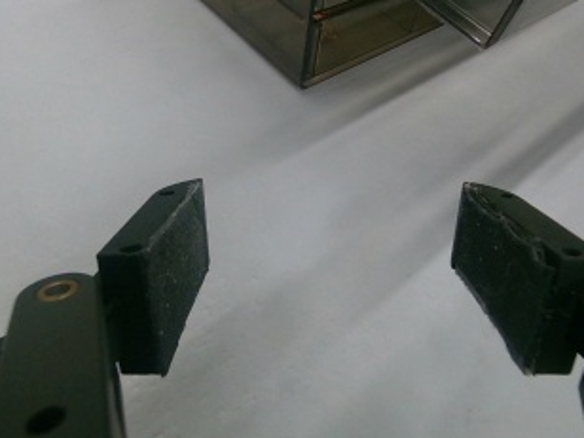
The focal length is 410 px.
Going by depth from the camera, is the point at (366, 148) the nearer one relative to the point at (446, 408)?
no
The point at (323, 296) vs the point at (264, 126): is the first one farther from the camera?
no
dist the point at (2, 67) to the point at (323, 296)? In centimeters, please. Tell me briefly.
Between the point at (2, 67) and the point at (323, 296), the distance is 17.7 centimeters.
